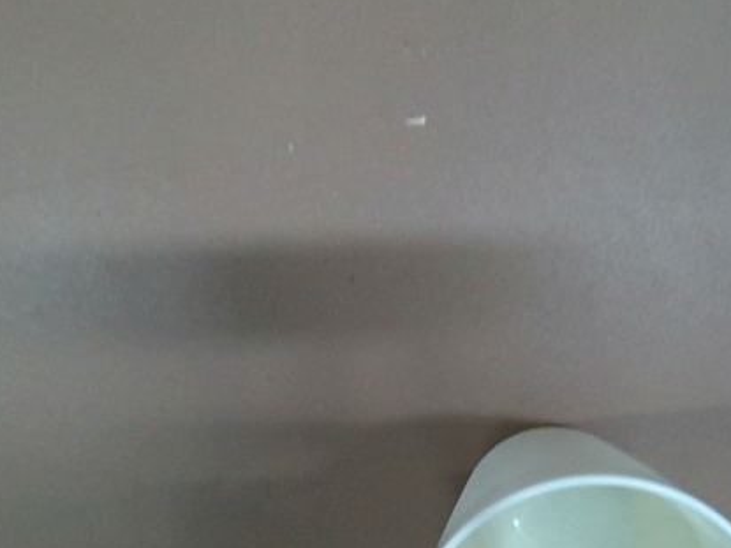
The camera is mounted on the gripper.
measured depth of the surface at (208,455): 0.221 metres
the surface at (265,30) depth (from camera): 0.215 metres
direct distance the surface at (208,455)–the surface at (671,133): 0.175 metres
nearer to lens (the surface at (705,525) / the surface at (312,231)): the surface at (705,525)
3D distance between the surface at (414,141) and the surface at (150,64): 0.084 metres
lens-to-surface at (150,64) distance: 0.221 metres
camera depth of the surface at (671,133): 0.197 metres
